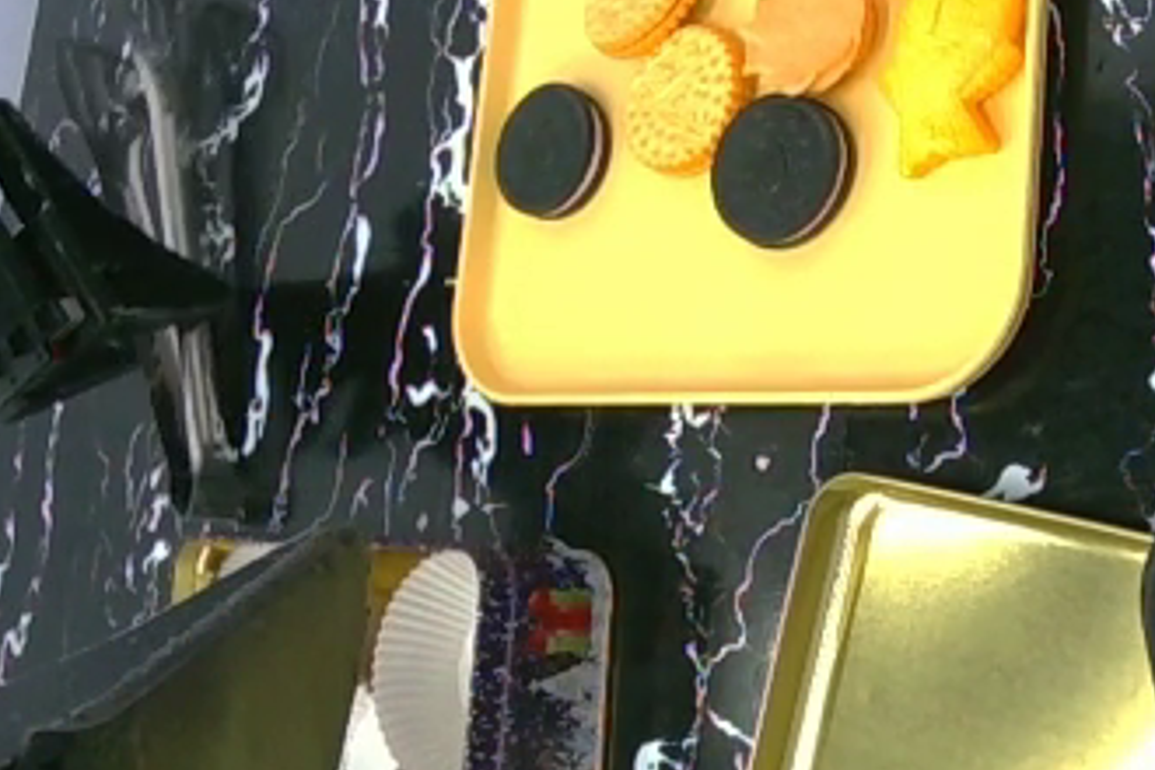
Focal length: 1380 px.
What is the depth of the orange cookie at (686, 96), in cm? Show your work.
Actual size: about 4.8 cm
Opposite edges: (647, 165), (724, 32)
Size in pixels = sqrt((724 - 647)^2 + (165 - 32)^2) = 154 px
Distance = focal length * actual size / size in pixels = 1380 * 4.8 / 154 = 43.0 cm
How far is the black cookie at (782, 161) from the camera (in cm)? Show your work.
Actual size: about 4.4 cm
Opposite edges: (782, 99), (782, 246)
Size in pixels = 246 - 99 = 147 px
Distance = focal length * actual size / size in pixels = 1380 * 4.4 / 147 = 41.3 cm
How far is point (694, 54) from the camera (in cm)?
42.7
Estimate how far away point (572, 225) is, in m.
0.468
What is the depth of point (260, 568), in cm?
12.7
